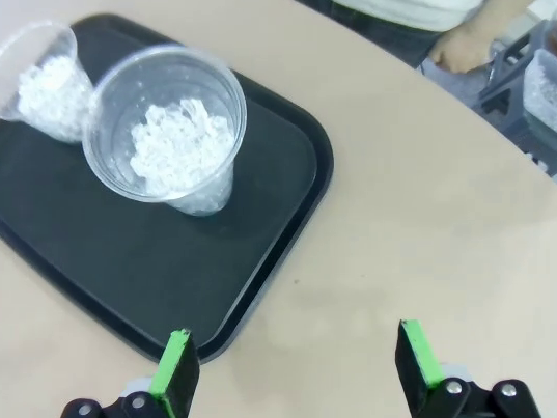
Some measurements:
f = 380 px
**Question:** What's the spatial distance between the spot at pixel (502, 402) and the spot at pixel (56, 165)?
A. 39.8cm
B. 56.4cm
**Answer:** A

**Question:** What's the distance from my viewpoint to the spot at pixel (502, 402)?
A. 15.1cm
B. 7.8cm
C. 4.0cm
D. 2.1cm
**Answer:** B

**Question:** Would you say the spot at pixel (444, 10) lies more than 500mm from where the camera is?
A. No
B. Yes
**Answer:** A

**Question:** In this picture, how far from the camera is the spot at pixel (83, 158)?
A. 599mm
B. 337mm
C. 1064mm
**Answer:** B

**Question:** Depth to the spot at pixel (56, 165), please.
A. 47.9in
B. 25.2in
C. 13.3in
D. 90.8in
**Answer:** C

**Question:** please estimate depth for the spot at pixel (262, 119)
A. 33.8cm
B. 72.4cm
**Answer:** A

